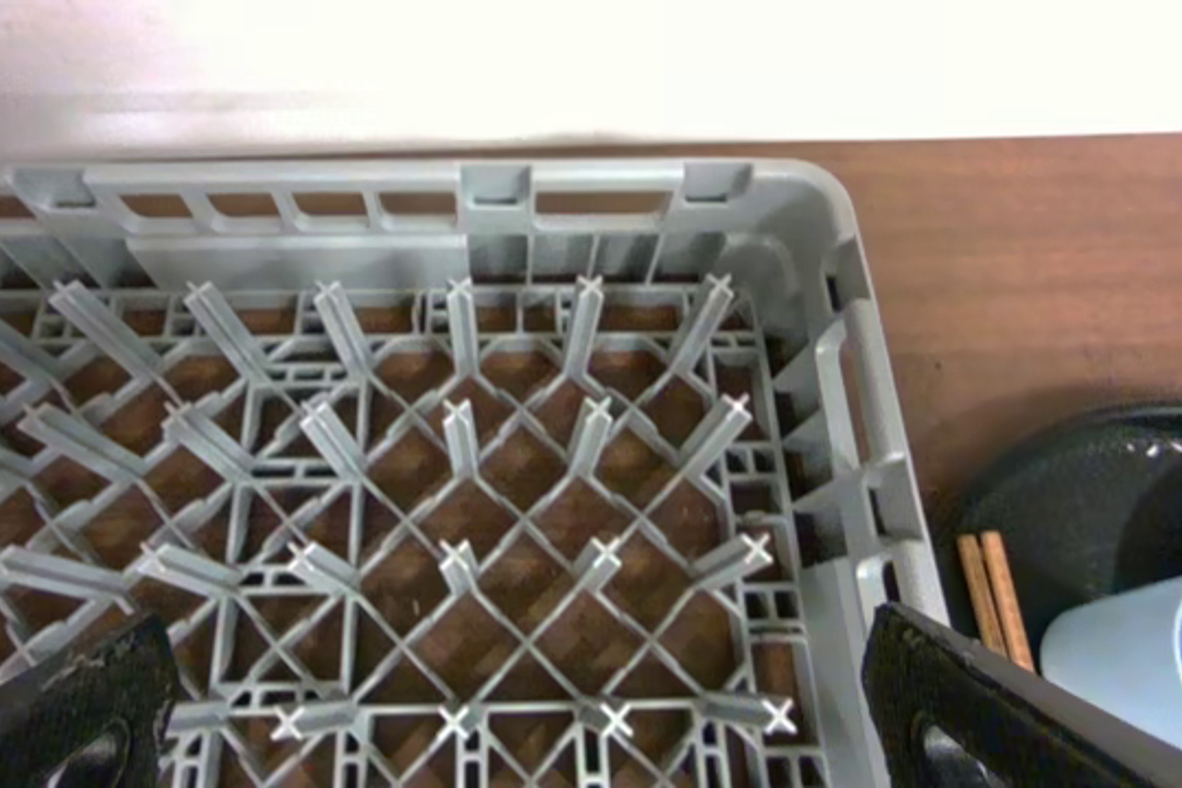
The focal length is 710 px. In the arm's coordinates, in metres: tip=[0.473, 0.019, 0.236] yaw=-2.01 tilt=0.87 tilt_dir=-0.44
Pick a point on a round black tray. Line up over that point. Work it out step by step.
Round black tray: pixel (1099, 495)
Where the gripper would land: (518, 690)
Error right in the picture ≈ 0.289 m
Error up in the picture ≈ 0.092 m
Picture right, in the arm's axes = (cos(yaw), sin(yaw)) = (cos(-2.01), sin(-2.01)) = (-0.425, -0.905)
Picture up, in the arm's axes = (-sin(yaw), cos(yaw)) = (0.905, -0.425)
Move = error right × picture right + error up × picture up = 0.289 × (-0.425, -0.905) + 0.092 × (0.905, -0.425) = (-0.040, -0.301) m
Target = tip + move = (0.473, 0.019) + (-0.040, -0.301) = (0.433, -0.282) m
Length of the move = √((-0.040)² + (-0.301)²) = 0.304 m
Already lined up (within 0.02 m)? 0.304 ≥ 0.02, so no
